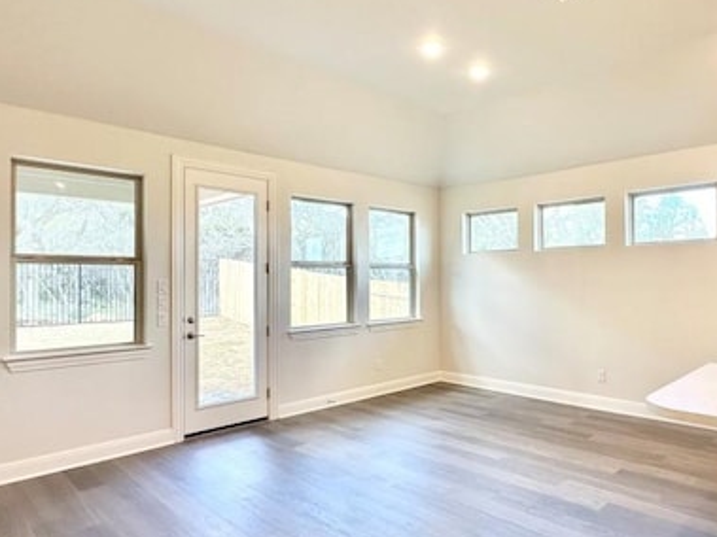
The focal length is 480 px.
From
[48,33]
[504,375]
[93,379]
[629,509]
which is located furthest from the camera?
[504,375]

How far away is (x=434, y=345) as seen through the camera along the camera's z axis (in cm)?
658

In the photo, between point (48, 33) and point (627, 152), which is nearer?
point (48, 33)

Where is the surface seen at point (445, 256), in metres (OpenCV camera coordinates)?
(1.29, -0.17, 6.61)

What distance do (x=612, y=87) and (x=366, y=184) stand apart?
293cm

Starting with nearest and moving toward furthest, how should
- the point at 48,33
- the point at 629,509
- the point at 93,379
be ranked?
the point at 629,509 → the point at 48,33 → the point at 93,379

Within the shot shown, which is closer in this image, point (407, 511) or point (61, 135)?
point (407, 511)

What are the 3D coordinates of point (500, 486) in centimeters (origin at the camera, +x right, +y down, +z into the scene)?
(100, 150, 312)

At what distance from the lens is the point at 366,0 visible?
3.30 meters

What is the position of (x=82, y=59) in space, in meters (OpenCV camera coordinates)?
(-1.84, -1.45, 3.79)

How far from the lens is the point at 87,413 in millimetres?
4233

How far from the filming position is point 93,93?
4.03 m

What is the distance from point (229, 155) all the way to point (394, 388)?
3.33 meters

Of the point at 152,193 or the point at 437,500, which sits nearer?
the point at 437,500

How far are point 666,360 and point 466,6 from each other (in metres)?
3.71

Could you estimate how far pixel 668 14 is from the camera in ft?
9.93

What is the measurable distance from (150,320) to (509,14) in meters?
3.81

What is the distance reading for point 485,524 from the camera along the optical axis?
2.66 metres

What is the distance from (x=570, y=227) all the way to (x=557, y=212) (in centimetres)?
26

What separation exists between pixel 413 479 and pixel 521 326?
2.84 m

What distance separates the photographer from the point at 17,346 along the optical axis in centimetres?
403

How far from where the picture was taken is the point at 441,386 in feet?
20.4

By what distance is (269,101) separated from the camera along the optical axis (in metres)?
4.57
